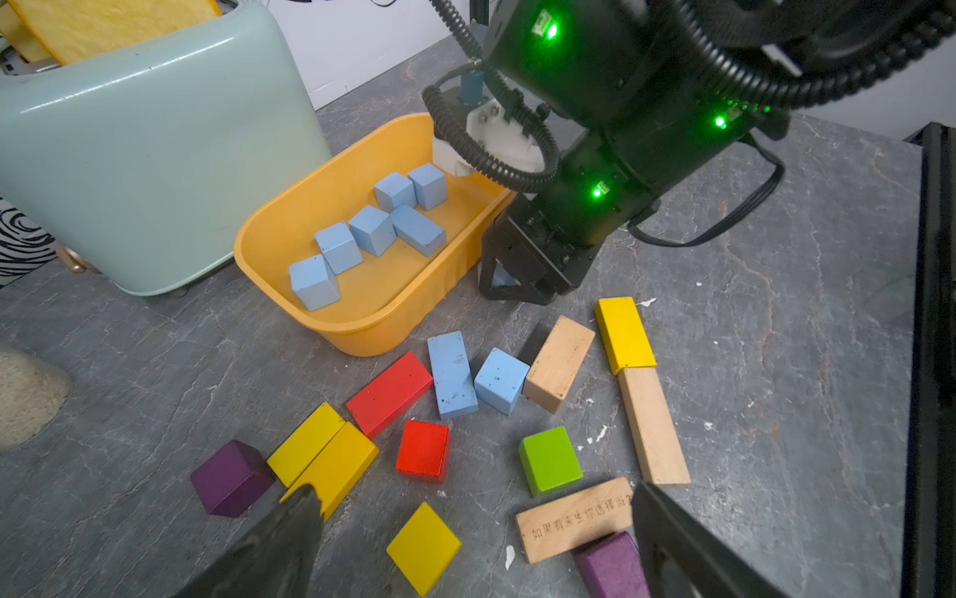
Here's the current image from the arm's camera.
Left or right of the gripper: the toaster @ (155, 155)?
My answer: left.

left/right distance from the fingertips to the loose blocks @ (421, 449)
That's 3.4 centimeters to the left.

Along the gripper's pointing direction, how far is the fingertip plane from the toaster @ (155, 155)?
Roughly 20.2 centimeters.

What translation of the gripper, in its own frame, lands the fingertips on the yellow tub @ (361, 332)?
It's 7.9 centimeters to the left, 3.5 centimeters down and 13.5 centimeters forward.

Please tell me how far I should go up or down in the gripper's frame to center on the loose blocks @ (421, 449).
You'd move 8.7 centimeters down.

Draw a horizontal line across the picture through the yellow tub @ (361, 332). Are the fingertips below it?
Yes.

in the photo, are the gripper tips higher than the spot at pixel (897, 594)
Yes.

